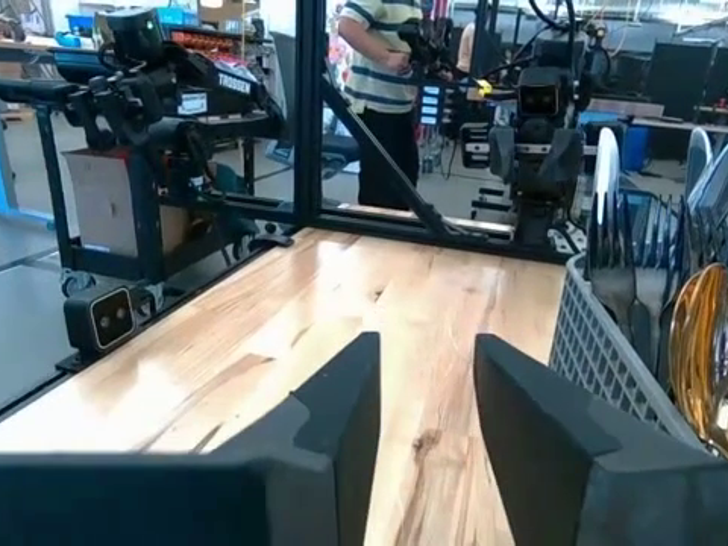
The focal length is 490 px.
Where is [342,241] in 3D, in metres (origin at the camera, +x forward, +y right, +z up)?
(0.760, -0.033, 0.048)

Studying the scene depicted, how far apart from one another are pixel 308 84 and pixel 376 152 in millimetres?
142

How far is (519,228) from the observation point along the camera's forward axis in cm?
71.8

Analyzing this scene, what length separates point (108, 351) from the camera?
430 millimetres

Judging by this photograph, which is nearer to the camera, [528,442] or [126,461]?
[126,461]

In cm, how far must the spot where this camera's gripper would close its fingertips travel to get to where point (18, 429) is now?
35.0

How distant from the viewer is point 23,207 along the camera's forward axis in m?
2.961

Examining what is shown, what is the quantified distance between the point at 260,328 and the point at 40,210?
3086 mm

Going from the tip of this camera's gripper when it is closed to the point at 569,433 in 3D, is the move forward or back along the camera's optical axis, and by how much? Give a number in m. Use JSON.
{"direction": "back", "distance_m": 0.045}

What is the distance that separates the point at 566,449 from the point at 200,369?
15.59 inches

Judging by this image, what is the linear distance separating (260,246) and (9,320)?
179.7cm

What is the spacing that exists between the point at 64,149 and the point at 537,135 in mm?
2049

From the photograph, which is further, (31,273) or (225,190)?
(31,273)

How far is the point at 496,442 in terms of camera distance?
0.292ft

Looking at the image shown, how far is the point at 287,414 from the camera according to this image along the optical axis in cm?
6.8

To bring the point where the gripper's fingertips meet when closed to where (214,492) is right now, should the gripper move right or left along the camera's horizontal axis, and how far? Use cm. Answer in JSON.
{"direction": "left", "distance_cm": 2.5}

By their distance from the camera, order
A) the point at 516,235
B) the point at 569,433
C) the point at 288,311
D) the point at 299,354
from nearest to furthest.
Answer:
1. the point at 569,433
2. the point at 299,354
3. the point at 288,311
4. the point at 516,235

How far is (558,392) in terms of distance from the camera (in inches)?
2.99

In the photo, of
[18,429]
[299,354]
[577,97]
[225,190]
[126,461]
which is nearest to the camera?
[126,461]

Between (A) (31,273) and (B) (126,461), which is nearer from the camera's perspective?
(B) (126,461)

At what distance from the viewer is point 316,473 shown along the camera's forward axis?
0.048m

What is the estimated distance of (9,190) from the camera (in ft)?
9.694

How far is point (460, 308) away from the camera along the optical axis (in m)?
0.561

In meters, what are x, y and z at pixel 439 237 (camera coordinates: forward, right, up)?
(0.763, 0.117, 0.056)

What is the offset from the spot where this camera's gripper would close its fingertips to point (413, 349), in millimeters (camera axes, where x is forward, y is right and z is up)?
(359, 32, -55)

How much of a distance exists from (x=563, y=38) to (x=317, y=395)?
621 millimetres

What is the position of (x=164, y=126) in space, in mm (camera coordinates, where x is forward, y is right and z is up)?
(784, -313, 230)
